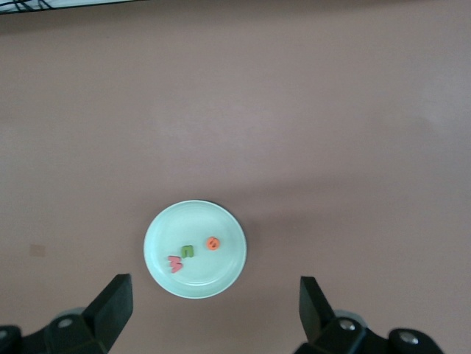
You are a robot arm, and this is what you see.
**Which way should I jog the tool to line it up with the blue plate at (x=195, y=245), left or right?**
left

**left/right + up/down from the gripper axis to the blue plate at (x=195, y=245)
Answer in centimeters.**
left 7.0 cm, then down 12.3 cm

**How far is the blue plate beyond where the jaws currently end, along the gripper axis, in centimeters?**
40.1 cm

